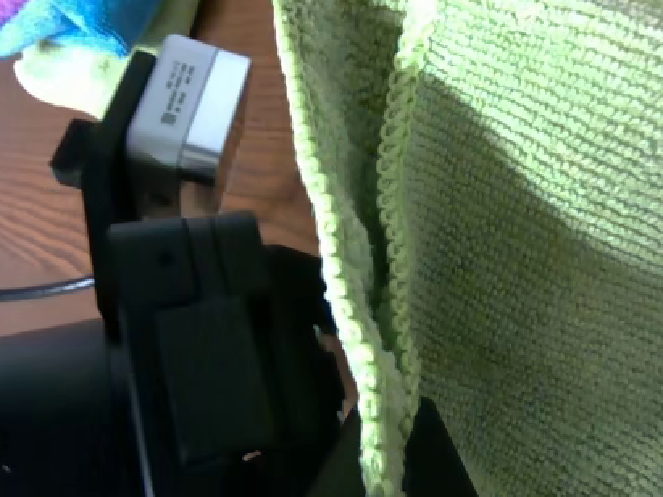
the spot at <600, 362> or the spot at <162, 399> farther away: the spot at <600, 362>
farther from lens, the spot at <78, 296> or the spot at <573, 409>: the spot at <78, 296>
the spot at <429, 488> distance to camera: 0.062 meters
range to the spot at <16, 425>: 0.107 meters
the spot at <484, 391> distance from lens: 0.137 meters
distance between the spot at <484, 391> and the spot at <16, 425>: 0.106 meters
